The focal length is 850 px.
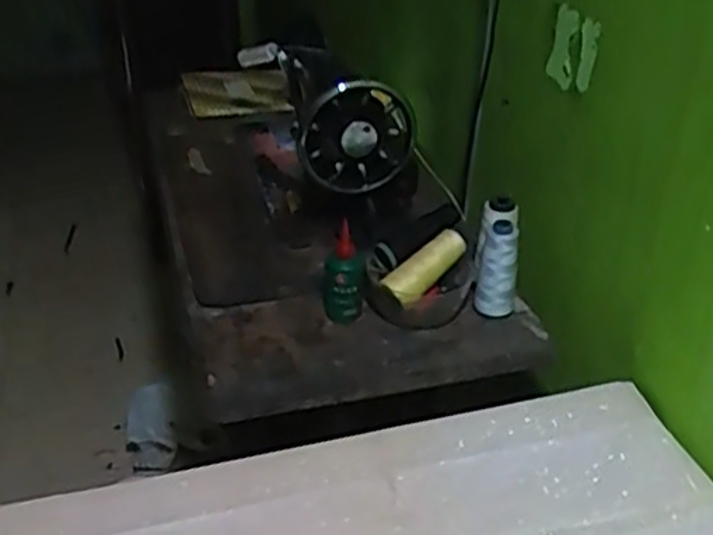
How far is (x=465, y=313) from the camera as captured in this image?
1.00 meters

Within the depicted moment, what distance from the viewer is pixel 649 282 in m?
0.87

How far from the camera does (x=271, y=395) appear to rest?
872 mm

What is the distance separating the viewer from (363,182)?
3.420 ft

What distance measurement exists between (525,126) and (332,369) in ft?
1.41

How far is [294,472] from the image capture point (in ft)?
2.50

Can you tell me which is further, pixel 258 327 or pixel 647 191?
pixel 258 327

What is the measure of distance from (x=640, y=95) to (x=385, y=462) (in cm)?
45.4

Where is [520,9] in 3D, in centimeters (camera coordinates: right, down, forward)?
(20.8, -32.9, 107.1)

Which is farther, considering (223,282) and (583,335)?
(223,282)

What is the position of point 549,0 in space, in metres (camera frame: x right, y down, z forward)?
(0.231, -0.319, 1.007)

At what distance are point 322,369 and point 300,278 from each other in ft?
0.64

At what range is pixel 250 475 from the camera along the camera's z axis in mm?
758

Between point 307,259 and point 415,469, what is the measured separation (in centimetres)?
40.9

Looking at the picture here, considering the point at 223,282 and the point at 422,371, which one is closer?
the point at 422,371

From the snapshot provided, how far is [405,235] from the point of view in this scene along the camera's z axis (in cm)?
99.6

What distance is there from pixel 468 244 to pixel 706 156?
309 millimetres

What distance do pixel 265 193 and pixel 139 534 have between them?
1.939 ft

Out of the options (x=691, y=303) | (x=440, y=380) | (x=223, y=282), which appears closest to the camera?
(x=691, y=303)

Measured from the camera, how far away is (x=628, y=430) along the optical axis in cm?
82.3

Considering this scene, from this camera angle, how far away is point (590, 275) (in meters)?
0.97

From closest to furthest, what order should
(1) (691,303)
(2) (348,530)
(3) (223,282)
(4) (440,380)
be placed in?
(2) (348,530), (1) (691,303), (4) (440,380), (3) (223,282)

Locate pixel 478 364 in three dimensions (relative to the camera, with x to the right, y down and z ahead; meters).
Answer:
(0.133, 0.106, 0.919)
